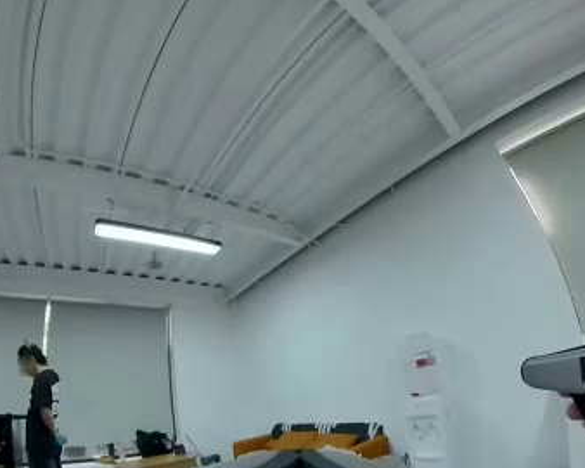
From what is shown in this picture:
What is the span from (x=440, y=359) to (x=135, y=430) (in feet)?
12.013

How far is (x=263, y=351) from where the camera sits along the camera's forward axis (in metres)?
3.311

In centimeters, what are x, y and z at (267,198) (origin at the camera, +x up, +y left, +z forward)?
(36.1, 25.0, 272.5)

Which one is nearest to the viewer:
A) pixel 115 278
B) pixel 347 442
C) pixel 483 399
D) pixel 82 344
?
pixel 483 399

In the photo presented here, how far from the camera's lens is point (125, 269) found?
325.8 centimetres

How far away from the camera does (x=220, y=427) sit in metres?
2.962

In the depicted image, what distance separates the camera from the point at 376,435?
1720 millimetres

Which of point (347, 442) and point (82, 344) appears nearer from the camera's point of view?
point (347, 442)

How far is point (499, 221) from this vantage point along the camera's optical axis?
1.750 meters

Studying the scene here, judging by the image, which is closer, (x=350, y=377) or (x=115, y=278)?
(x=350, y=377)

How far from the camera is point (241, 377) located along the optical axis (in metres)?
3.521

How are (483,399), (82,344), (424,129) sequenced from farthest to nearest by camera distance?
(82,344) → (424,129) → (483,399)

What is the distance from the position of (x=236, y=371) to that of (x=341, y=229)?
2.683 m

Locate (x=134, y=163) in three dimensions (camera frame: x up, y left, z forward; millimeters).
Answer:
(639, 1277, 2057)

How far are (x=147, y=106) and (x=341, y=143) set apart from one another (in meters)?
1.482

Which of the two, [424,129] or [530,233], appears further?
[424,129]

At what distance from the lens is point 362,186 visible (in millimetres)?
2640

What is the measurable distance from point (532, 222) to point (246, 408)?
4.001 m

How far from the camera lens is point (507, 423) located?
3.773ft

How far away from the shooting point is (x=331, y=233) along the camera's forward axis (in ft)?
9.933

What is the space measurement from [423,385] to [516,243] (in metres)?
1.251

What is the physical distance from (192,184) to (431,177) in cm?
212.4

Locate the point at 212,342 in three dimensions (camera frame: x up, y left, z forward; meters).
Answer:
(-1.608, 1.264, 3.672)
